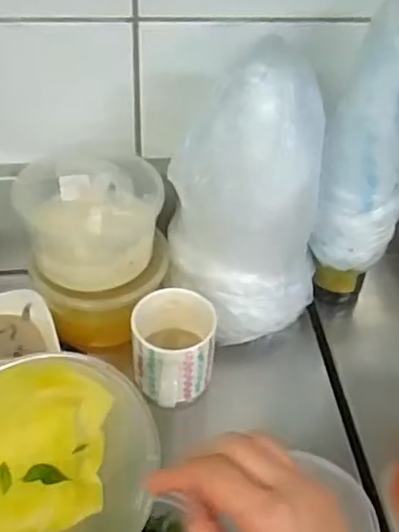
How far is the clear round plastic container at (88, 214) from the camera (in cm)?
69.5
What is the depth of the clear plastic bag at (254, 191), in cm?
66.7
